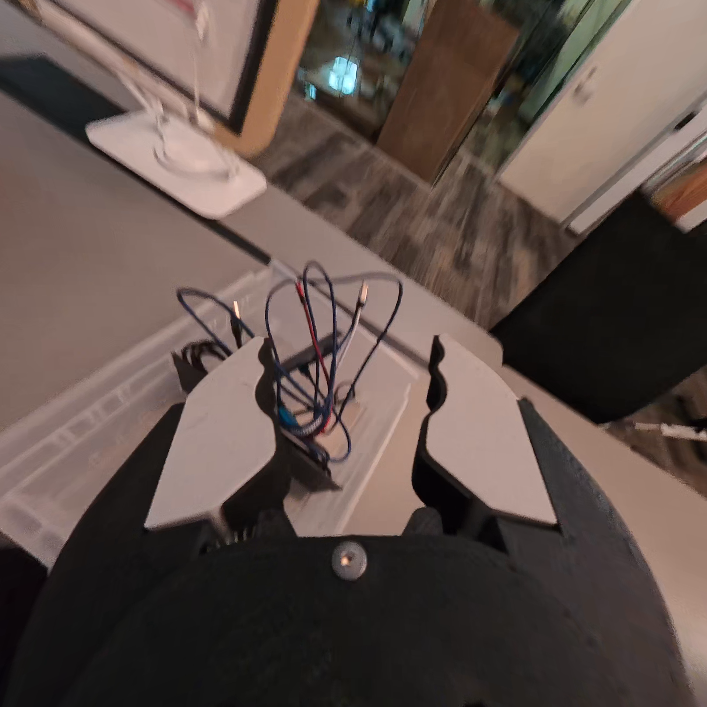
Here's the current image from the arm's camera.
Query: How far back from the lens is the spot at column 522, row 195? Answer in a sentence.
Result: Along the camera's viewing axis, the spot at column 522, row 195 is 3393 mm out.
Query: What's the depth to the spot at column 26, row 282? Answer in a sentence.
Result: The spot at column 26, row 282 has a depth from the camera of 316 mm.
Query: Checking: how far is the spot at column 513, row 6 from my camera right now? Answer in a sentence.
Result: The spot at column 513, row 6 lies at roughly 4398 mm from the camera.
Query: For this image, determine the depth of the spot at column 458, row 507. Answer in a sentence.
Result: The photo places the spot at column 458, row 507 at a depth of 66 mm.
